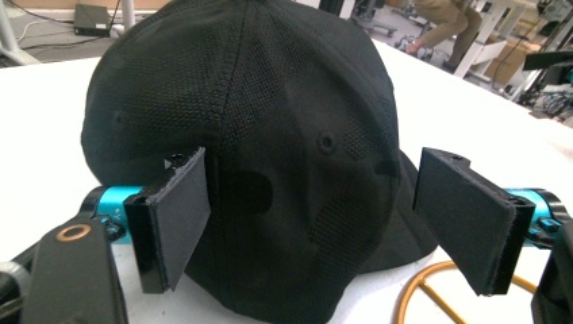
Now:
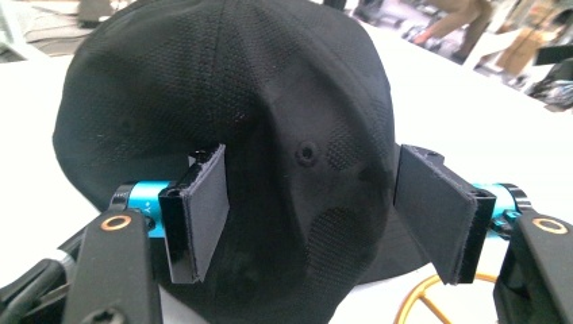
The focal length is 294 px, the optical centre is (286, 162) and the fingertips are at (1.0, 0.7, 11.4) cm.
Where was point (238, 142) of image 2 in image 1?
[258, 134]
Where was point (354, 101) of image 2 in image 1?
[365, 98]
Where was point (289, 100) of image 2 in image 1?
[306, 97]
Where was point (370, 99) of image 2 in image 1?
[378, 96]
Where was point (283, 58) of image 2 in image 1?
[299, 61]
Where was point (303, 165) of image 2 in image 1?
[323, 152]
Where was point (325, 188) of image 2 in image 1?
[341, 176]
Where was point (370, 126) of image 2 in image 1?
[380, 120]
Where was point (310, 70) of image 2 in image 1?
[323, 71]
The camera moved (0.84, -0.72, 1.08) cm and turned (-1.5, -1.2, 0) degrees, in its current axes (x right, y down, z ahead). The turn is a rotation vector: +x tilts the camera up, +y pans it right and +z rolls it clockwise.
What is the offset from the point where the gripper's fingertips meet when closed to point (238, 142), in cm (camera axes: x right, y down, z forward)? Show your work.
Match in image 1: (258, 134)
Lens distortion: small
With the camera's turn undone = (258, 134) rotated by (1.5, 1.2, 0) degrees = (264, 126)
Disparity in x = 264 - 238 = 26 px
Pixels from centre = 264 - 286 = -22 px
Depth = (focal length * move right - pixels from centre * move ahead) / disparity = (294 * 0.84 - (-22) * 1.08) / 26 = (246.96 - (-23.76)) / 26 = 270.72 / 26 = 10.4 cm
Right of the camera = (x - centre x) * depth / focal length = (238 - 286) * 10.4 / 294 = -1.7 cm
Down from the camera = (y - centre y) * depth / focal length = (142 - 162) * 10.4 / 294 = -0.7 cm
Offset = (right, down, depth) - fingertips = (-1.7, -0.7, 10.4) - (1.0, 0.7, 11.4) = (-2.7, -1.4, -1.0) cm
Between the fingers? maybe
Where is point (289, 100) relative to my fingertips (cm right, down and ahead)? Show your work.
Match in image 1: (306, 97)
Lens distortion: small
With the camera's turn undone = (306, 97) rotated by (1.5, 1.2, 0) degrees = (312, 89)
Disparity in x = 312 - 289 = 23 px
Pixels from centre = 312 - 286 = 26 px
Depth = (focal length * move right - pixels from centre * move ahead) / disparity = (294 * 0.84 - 26 * 1.08) / 23 = (246.96 - 28.08) / 23 = 218.88 / 23 = 9.5 cm
Right of the camera = (x - centre x) * depth / focal length = (289 - 286) * 9.5 / 294 = 0.1 cm
Down from the camera = (y - centre y) * depth / focal length = (100 - 162) * 9.5 / 294 = -2.0 cm
Offset = (right, down, depth) - fingertips = (0.1, -2.0, 9.5) - (1.0, 0.7, 11.4) = (-0.9, -2.7, -1.9) cm
Between the fingers? no
